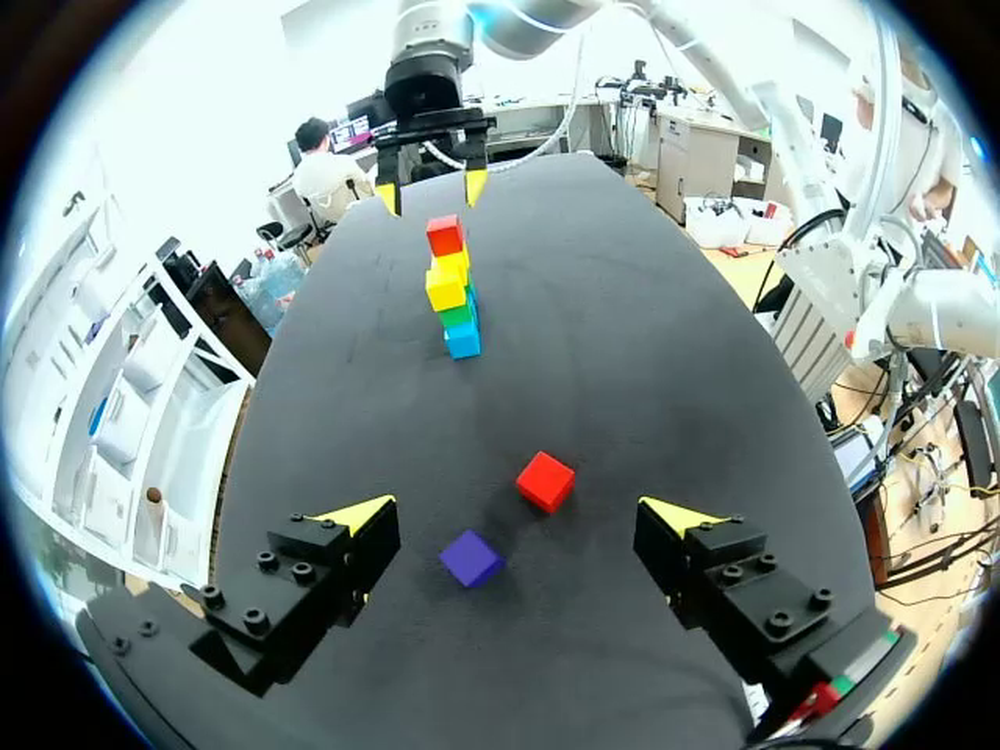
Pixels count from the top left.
> So how far away from us is the yellow cube seen at [446, 289] in this picture?
283 mm from the camera.
> Does the red cube seen at [547, 480] measure less than 80 mm from side to side? True or false?
True.
> What's the depth to the red cube seen at [547, 480]?
Depth: 224 mm.
> Which would the camera see as farther away: the blue cube seen at [463, 342] or the purple cube seen at [471, 558]?
That's the blue cube.
